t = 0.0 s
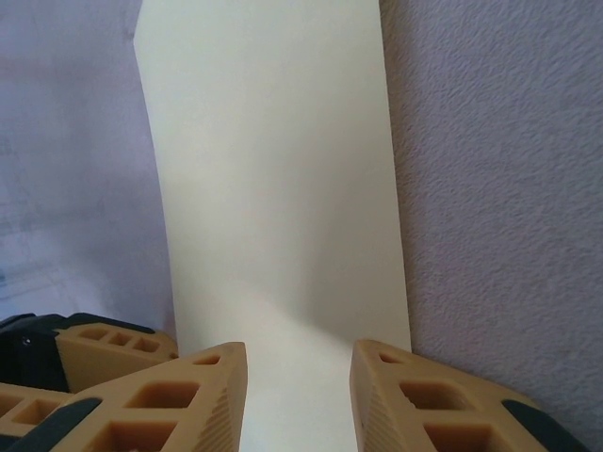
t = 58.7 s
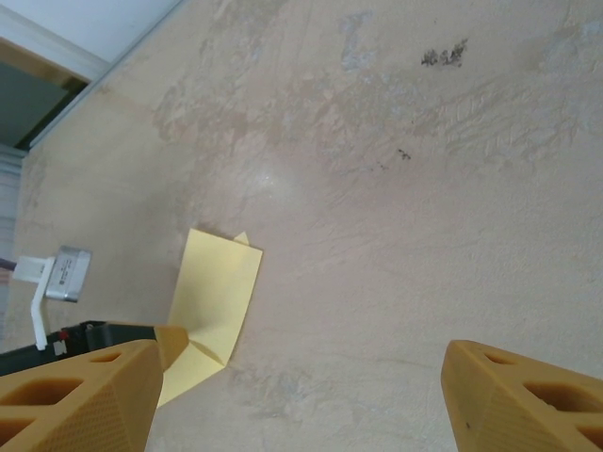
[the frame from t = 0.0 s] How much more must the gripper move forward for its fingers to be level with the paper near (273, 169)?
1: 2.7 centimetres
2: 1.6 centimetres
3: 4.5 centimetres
1
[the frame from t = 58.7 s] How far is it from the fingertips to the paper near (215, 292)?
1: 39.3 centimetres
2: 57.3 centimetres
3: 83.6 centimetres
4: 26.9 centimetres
4
